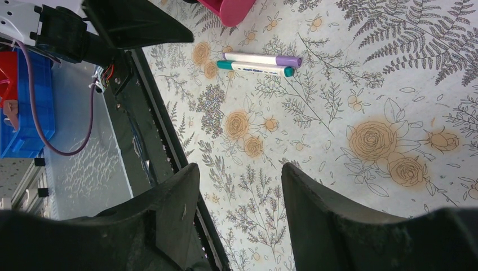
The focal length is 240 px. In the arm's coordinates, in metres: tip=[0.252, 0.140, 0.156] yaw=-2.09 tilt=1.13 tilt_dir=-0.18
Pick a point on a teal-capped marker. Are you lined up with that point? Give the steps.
Teal-capped marker: at (279, 70)
Where the gripper would land if lowered vertically: (319, 170)
Error right in the picture ≈ -0.040 m
Error up in the picture ≈ 0.124 m
Picture right, in the arm's axes = (cos(yaw), sin(yaw)) = (cos(-2.09), sin(-2.09)) = (-0.496, -0.868)
Picture up, in the arm's axes = (-sin(yaw), cos(yaw)) = (0.868, -0.496)
Move = error right * picture right + error up * picture up = -0.040 * (-0.496, -0.868) + 0.124 * (0.868, -0.496) = (0.127, -0.027) m
New position = tip + move = (0.252, 0.140) + (0.127, -0.027) = (0.379, 0.113) m
Length of the move = sqrt(0.127^2 + (-0.027)^2) = 0.130 m
Lined up (within 0.02 m)? 0.130 >= 0.02, so no
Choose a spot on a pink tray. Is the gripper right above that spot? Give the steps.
Pink tray: at (231, 12)
Where the gripper would land if lowered vertically: (319, 170)
Error right in the picture ≈ -0.101 m
Error up in the picture ≈ 0.217 m
Picture right, in the arm's axes = (cos(yaw), sin(yaw)) = (cos(-2.09), sin(-2.09)) = (-0.496, -0.868)
Picture up, in the arm's axes = (-sin(yaw), cos(yaw)) = (0.868, -0.496)
Move = error right * picture right + error up * picture up = -0.101 * (-0.496, -0.868) + 0.217 * (0.868, -0.496) = (0.238, -0.020) m
New position = tip + move = (0.252, 0.140) + (0.238, -0.020) = (0.490, 0.120) m
Length of the move = sqrt(0.238^2 + (-0.020)^2) = 0.239 m
Lined up (within 0.02 m)? 0.239 >= 0.02, so no
